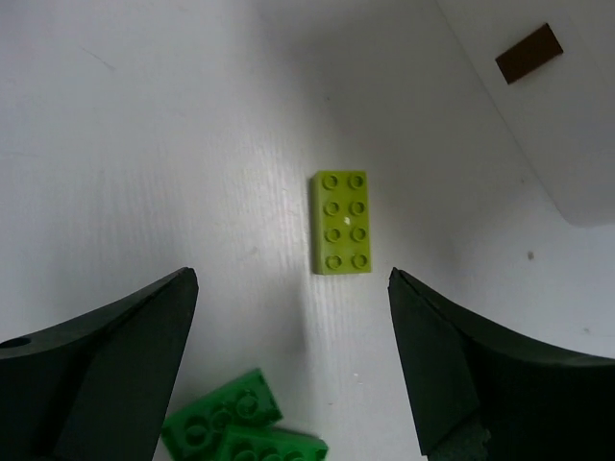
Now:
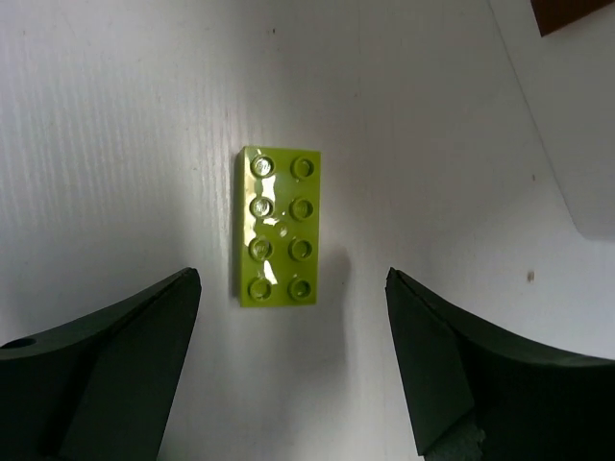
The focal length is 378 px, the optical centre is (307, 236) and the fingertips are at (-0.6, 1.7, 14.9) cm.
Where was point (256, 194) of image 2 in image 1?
[327, 200]
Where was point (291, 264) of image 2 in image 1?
[353, 244]
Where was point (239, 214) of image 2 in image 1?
[316, 213]
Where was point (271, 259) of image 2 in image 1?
[340, 241]
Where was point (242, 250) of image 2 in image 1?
[320, 236]
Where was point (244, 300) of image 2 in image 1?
[324, 268]
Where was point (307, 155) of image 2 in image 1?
[358, 173]
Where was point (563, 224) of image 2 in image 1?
[552, 215]
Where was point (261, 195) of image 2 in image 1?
[330, 200]
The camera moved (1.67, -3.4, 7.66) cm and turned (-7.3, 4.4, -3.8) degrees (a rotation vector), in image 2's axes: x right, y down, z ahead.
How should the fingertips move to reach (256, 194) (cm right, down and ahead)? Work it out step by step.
Same point in image 1: (327, 200)
Lens distortion: small
With the camera's turn undone = (327, 200) rotated by (7.3, -4.4, 3.8) degrees = (302, 151)
Parallax in x = 302 - 256 = 46 px
Pixels from centre = 302 - 307 = -5 px
Depth = (focal length * move right - pixels from centre * move ahead) / parallax = (378 * 1.67 - (-5) * 7.66) / 46 = (631.26 - (-38.3)) / 46 = 669.56 / 46 = 14.6 cm
Right of the camera = (x - centre x) * depth / focal length = (256 - 307) * 14.6 / 378 = -2.0 cm
Down from the camera = (y - centre y) * depth / focal length = (194 - 236) * 14.6 / 378 = -1.6 cm
From the fingertips = (right, down, depth) - fingertips = (-2.0, -1.6, 14.6) - (-0.6, 1.7, 14.9) = (-1.4, -3.3, -0.3) cm
If I closed now, would that point be between the fingertips? no
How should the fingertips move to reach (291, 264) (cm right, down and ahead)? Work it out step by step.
Same point in image 1: (353, 244)
Lens distortion: small
With the camera's turn undone = (353, 244) rotated by (7.3, -4.4, 3.8) degrees = (325, 198)
Parallax in y = 198 - 264 = -66 px
Pixels from centre = 198 - 236 = -38 px
Depth = (focal length * move down - pixels from centre * move ahead) / parallax = (378 * (-3.4) - (-38) * 7.66) / (-66) = (-1285.2 - (-291.08)) / (-66) = -994.12 / (-66) = 15.1 cm
Right of the camera = (x - centre x) * depth / focal length = (291 - 307) * 15.1 / 378 = -0.6 cm
Down from the camera = (y - centre y) * depth / focal length = (264 - 236) * 15.1 / 378 = 1.1 cm
From the fingertips = (right, down, depth) - fingertips = (-0.6, 1.1, 15.1) - (-0.6, 1.7, 14.9) = (0.0, -0.6, 0.2) cm
If I closed now, would that point be between the fingertips? maybe
